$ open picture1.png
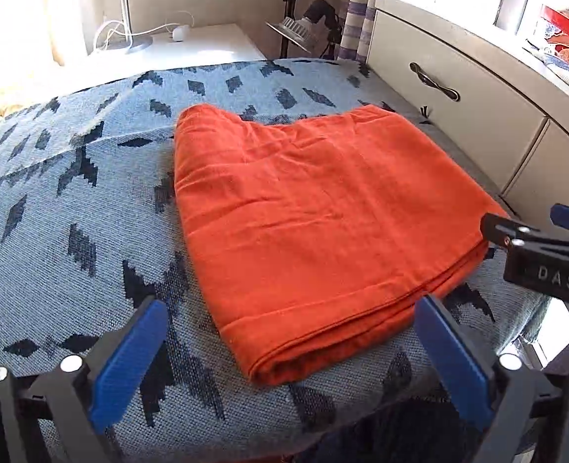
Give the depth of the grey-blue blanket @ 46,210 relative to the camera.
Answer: 26.9 centimetres
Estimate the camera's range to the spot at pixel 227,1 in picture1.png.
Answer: 79.0 centimetres
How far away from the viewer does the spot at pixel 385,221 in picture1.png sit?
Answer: 26.4 centimetres
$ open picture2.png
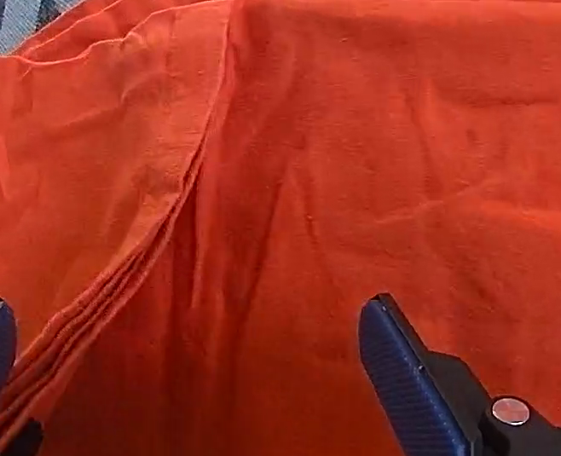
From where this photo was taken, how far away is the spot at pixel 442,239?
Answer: 13.4 centimetres
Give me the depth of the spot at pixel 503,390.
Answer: 12.3 centimetres
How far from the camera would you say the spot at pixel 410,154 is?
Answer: 13.9 centimetres
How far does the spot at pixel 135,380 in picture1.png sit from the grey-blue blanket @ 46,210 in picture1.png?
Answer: 29.9 centimetres
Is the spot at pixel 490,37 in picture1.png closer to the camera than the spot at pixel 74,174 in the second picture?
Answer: no
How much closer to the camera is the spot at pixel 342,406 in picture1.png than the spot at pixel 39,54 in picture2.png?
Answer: 3.4 centimetres
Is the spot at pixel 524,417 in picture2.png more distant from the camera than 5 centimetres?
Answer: yes
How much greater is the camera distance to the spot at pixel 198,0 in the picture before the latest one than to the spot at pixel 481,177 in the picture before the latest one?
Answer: 38.7 centimetres
